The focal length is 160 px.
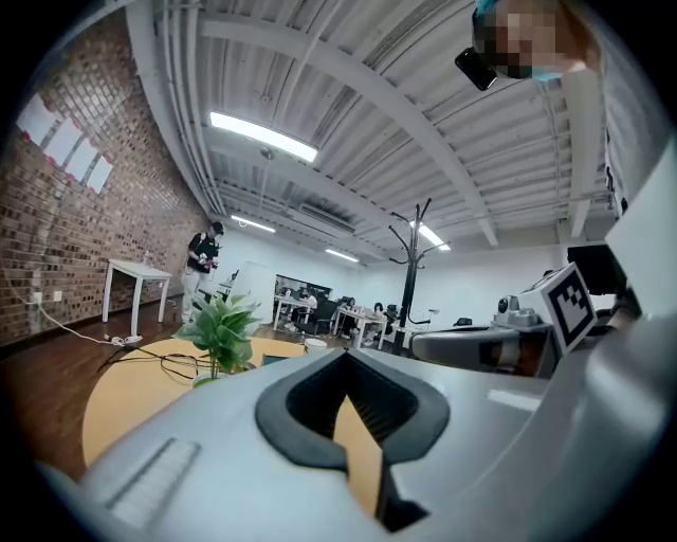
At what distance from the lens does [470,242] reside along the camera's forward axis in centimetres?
312.3

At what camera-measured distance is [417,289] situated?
4.066 m

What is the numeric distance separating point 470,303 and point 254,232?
6.057m

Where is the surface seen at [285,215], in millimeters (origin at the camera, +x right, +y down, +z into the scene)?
(-1398, -1335, 3673)

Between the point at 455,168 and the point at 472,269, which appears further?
the point at 472,269

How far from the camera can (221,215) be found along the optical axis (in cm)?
391.6

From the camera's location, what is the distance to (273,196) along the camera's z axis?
11.069ft

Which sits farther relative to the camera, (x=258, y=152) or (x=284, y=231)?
(x=284, y=231)

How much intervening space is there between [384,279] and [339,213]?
8.792 ft

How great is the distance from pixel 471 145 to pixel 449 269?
2.841m

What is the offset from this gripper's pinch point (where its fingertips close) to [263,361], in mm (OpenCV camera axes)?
(-273, 257, 357)

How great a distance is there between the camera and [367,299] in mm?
5166

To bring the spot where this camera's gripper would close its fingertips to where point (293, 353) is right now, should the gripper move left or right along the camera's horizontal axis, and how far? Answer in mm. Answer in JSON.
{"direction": "left", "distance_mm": 266}

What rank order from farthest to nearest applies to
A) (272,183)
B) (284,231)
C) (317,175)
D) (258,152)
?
(284,231), (272,183), (317,175), (258,152)

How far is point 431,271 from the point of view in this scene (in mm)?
3856

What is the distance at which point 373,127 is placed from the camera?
1481 millimetres

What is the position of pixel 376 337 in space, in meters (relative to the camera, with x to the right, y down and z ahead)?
(0.924, 1.848, 4.153)

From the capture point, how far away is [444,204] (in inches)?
97.91

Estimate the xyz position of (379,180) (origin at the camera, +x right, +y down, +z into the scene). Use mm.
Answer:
(600, -1461, 2377)

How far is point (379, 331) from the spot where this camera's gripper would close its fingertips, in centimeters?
442.8

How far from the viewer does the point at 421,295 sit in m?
3.916

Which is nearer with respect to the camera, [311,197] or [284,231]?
[311,197]

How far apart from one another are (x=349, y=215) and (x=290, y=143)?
248.1 cm

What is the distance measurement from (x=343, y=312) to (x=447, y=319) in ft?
8.707

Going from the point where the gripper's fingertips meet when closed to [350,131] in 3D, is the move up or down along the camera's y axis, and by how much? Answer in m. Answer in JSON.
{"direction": "up", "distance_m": 1.759}

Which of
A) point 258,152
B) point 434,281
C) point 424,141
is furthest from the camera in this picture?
point 434,281

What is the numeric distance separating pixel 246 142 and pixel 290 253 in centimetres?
359.4
